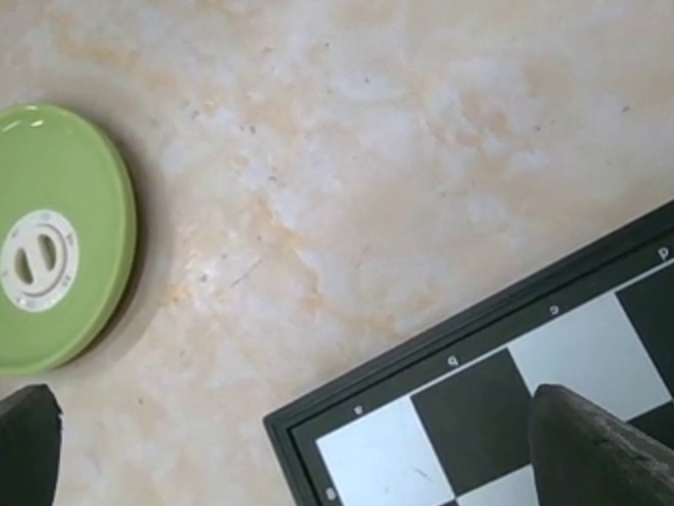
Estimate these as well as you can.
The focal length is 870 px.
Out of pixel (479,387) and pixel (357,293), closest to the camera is pixel (479,387).
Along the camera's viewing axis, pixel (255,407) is 32.3cm out.
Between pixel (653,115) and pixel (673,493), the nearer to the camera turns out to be pixel (673,493).
